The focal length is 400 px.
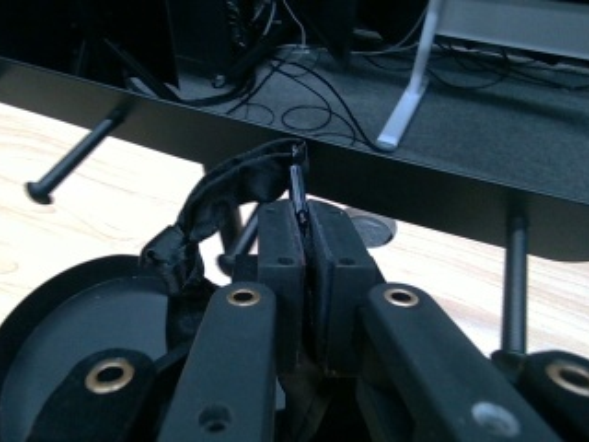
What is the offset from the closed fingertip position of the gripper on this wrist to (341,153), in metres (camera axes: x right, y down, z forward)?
(0.012, -0.026, 0.002)

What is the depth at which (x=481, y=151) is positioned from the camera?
54.79 inches

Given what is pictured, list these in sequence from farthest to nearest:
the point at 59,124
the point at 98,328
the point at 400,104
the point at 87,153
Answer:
the point at 400,104, the point at 59,124, the point at 98,328, the point at 87,153

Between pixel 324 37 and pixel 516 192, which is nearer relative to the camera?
pixel 516 192

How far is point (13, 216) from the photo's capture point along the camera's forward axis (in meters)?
0.358

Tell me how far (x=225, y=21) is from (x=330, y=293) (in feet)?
5.123

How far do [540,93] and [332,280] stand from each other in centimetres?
186.0

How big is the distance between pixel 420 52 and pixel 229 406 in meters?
1.598

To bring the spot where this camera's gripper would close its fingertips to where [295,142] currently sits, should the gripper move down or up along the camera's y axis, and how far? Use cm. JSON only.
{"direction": "up", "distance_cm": 2.6}

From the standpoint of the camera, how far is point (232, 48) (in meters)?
1.573

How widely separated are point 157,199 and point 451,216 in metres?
0.306

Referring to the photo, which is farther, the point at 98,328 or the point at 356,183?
the point at 98,328

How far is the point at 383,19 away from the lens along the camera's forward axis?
179.2 centimetres

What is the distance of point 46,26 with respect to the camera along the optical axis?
4.008ft

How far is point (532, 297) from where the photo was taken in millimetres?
300

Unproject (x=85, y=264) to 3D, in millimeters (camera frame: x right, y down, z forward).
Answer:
(-155, 32, 286)

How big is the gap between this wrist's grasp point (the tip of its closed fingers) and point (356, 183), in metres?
0.024

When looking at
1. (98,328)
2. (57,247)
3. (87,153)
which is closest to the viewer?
(87,153)

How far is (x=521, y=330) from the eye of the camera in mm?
78

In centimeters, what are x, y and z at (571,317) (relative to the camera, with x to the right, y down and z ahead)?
(19.1, 6.7, 29.0)

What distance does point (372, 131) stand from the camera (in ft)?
4.797

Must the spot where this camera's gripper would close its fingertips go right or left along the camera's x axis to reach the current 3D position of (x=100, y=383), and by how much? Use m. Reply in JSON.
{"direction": "left", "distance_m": 0.028}

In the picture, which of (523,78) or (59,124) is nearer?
(59,124)

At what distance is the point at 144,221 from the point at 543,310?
32.2cm

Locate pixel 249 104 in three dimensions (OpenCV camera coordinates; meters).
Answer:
(-0.183, -0.470, 1.598)

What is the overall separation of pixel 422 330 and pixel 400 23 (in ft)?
6.336

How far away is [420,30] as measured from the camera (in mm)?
1681
